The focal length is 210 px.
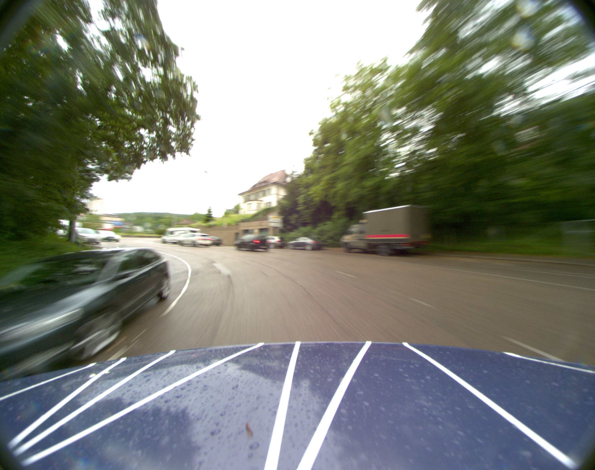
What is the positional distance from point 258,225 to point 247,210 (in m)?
18.1

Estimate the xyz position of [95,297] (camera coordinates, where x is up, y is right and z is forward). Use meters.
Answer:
(-0.92, -3.12, 3.20)

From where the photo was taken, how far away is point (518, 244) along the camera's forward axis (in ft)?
35.0

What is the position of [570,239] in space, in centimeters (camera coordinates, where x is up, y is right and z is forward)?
(-10, 1267, 972)

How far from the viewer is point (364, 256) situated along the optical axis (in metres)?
14.6

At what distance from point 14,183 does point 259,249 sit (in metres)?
13.0

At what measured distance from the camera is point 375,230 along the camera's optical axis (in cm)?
1398

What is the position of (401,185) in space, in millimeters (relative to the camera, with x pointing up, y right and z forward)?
(4505, 8910, 18159)

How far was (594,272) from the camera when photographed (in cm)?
705

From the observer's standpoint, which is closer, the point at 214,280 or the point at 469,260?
the point at 214,280

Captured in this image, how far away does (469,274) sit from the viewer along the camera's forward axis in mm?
7682

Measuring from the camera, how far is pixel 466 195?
41.5 ft

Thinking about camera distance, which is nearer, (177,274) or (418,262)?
(177,274)

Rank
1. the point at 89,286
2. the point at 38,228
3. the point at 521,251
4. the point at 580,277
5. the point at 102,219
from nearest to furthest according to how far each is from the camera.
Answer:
the point at 89,286 → the point at 580,277 → the point at 38,228 → the point at 521,251 → the point at 102,219

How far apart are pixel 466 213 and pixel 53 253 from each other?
63.7 ft

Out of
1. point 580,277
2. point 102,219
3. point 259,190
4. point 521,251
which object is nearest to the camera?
point 580,277

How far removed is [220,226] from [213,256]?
22.9 metres

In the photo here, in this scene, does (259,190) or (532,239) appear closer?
(532,239)

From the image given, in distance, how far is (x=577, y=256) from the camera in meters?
8.94

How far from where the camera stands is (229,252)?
58.1ft

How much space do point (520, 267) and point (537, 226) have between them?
7.08 meters

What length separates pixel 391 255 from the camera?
43.3 feet

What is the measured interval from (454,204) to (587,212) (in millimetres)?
6206
